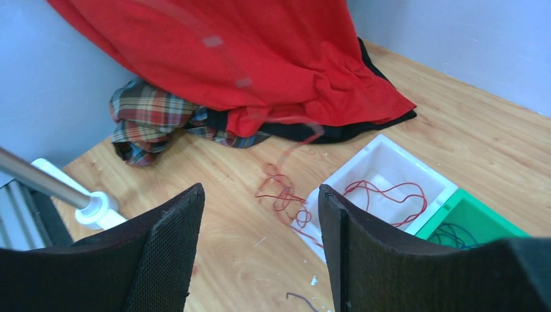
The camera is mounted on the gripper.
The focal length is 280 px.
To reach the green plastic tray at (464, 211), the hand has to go right.
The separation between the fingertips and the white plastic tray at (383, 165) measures three hundred twenty-eight millimetres.
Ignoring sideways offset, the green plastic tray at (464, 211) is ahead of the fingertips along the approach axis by ninety millimetres.
